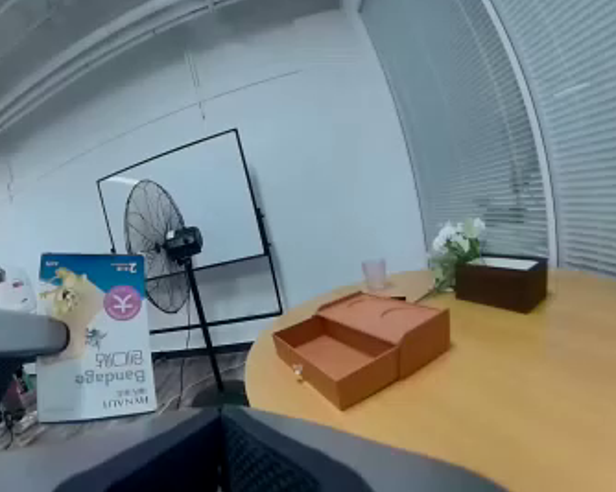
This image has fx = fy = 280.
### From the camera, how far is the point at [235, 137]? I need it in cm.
179.4 centimeters

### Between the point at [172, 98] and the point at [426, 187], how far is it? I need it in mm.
2021 millimeters

